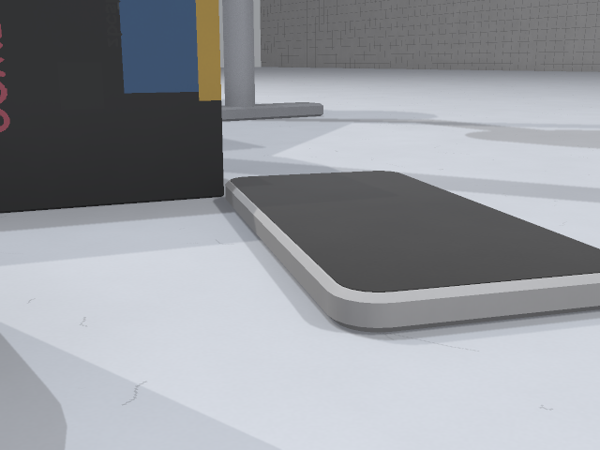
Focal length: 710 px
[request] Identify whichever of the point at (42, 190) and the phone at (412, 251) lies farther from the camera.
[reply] Farther: the point at (42, 190)
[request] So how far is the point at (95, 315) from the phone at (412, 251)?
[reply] I get 72 millimetres.
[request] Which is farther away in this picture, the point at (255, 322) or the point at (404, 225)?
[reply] My answer is the point at (404, 225).
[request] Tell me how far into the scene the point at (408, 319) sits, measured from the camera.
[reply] Looks like 137 millimetres.
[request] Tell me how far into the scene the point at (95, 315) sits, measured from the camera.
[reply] It's 148 millimetres away.
